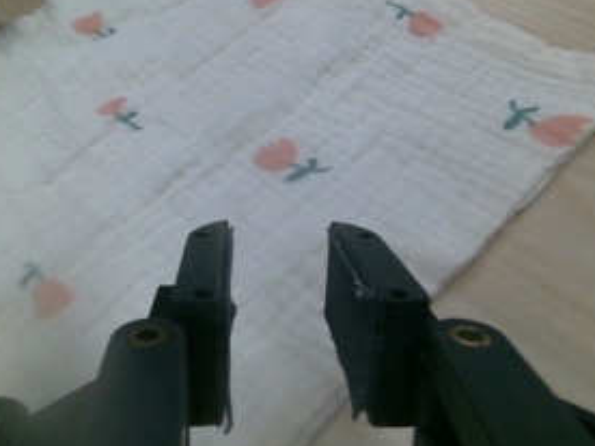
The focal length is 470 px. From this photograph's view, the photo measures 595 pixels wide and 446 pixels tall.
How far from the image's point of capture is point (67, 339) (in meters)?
0.148

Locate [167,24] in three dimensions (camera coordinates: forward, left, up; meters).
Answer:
(0.241, 0.069, 0.104)

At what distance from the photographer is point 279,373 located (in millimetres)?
139

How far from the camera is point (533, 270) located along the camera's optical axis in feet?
0.504

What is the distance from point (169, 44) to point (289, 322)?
0.159 meters

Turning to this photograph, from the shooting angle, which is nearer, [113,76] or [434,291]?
[434,291]

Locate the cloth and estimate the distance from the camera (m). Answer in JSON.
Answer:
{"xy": [214, 136], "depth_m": 0.193}

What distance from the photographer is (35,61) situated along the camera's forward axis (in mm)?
234

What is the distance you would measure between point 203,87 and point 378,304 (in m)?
0.166

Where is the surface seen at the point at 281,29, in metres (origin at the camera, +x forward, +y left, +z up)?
(0.231, 0.008, 0.095)

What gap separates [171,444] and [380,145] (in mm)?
154

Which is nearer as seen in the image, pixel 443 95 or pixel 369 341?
pixel 369 341

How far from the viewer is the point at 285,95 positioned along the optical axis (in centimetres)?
20.5

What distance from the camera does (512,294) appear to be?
0.491 ft

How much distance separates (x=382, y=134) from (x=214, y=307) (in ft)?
0.441

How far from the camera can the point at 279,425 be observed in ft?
0.431

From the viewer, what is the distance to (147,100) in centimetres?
20.8
